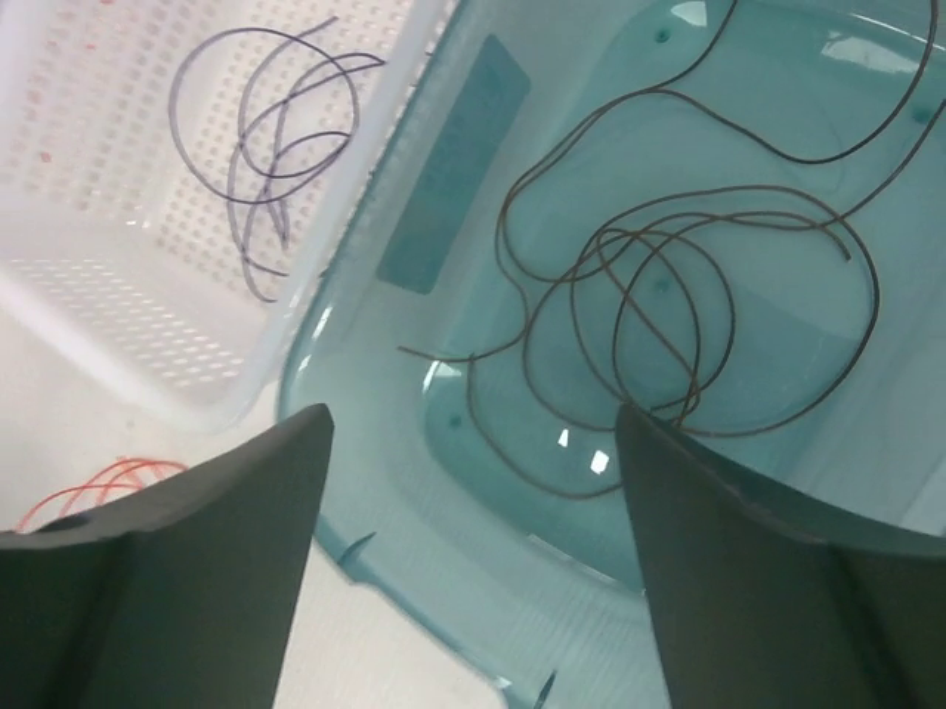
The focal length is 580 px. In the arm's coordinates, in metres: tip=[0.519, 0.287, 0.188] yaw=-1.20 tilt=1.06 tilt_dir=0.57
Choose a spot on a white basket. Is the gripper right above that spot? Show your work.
White basket: at (120, 259)
Spot straight below the gripper: (581, 437)
Gap right in the picture ≈ -0.306 m
Gap up in the picture ≈ 0.123 m
Picture right, in the arm's axes = (cos(yaw), sin(yaw)) = (cos(-1.20), sin(-1.20)) = (0.362, -0.932)
Picture up, in the arm's axes = (-sin(yaw), cos(yaw)) = (0.932, 0.362)
Move = gap right · picture right + gap up · picture up = -0.306 · (0.362, -0.932) + 0.123 · (0.932, 0.362) = (0.004, 0.330) m
Target = tip + move = (0.519, 0.287) + (0.004, 0.330) = (0.523, 0.617) m
Distance to move = √(0.004² + 0.330²) = 0.330 m
Lined up (within 0.02 m)? 0.330 ≥ 0.02, so no
